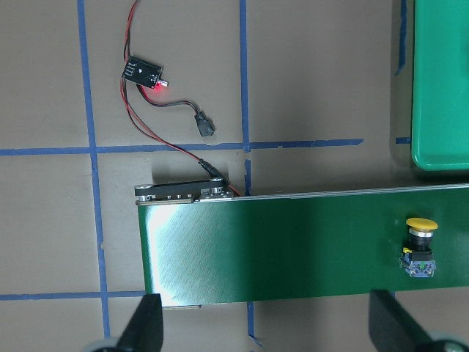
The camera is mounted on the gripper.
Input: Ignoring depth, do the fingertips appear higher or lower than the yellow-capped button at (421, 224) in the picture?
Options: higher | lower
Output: lower
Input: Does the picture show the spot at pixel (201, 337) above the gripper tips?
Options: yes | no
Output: no
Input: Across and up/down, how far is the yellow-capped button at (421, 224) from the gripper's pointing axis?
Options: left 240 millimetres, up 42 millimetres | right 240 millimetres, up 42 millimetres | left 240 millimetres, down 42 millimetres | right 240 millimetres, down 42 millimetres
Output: right 240 millimetres, down 42 millimetres
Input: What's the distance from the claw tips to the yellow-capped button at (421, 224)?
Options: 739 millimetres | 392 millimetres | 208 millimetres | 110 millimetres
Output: 392 millimetres
